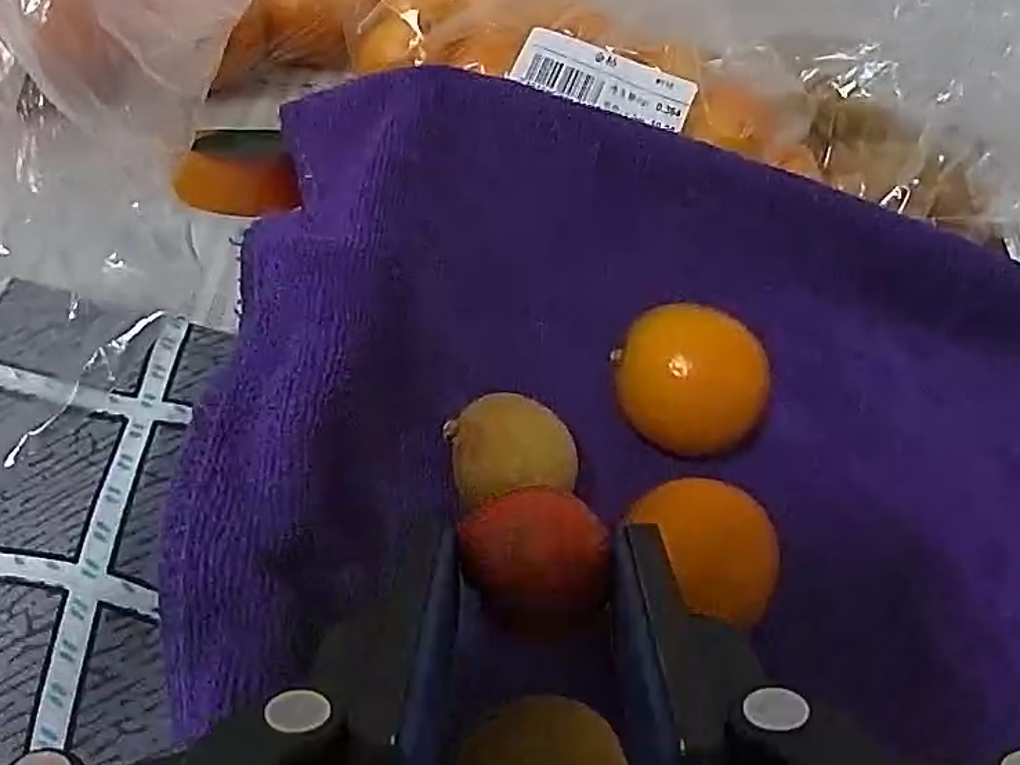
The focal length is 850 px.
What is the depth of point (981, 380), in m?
0.254
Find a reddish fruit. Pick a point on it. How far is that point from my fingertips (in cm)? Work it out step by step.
Where the fingertips would meet: pixel (528, 554), depth ≈ 13.1 cm
Reddish fruit: pixel (535, 550), depth ≈ 11.5 cm
Forward = object depth - fingertip depth = 11.5 - 13.1 = -1.6 cm
Right of the fingertips ≈ 0.1 cm
Down from the fingertips ≈ -0.5 cm
Distance = sqrt(forward^2 + right^2 + down^2) = sqrt((-1.6)^2 + 0.1^2 + (-0.5)^2) = 1.7 cm
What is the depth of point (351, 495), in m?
0.133
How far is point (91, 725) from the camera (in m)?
0.110
